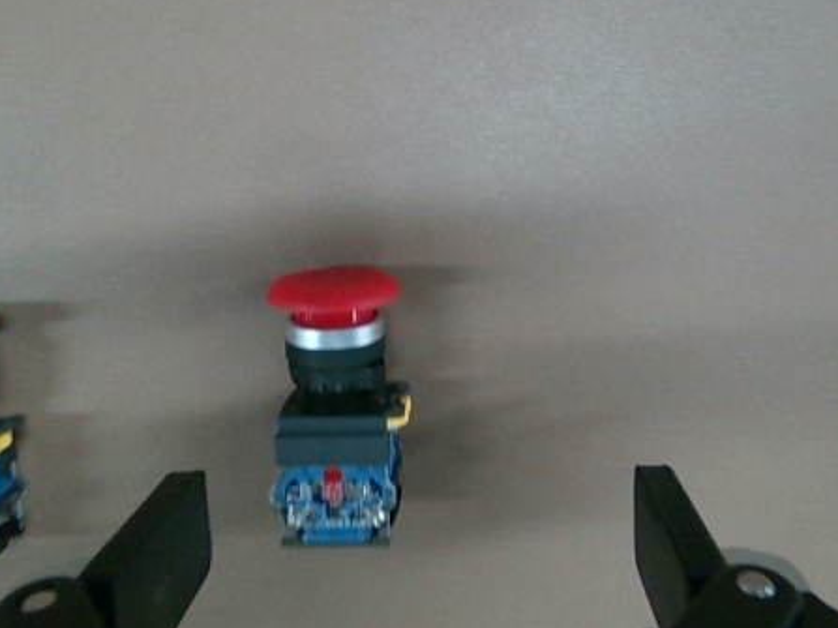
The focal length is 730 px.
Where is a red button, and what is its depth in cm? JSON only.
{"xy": [342, 295], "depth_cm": 21.2}
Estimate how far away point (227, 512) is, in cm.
24.1
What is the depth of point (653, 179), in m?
0.233
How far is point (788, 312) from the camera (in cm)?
23.7
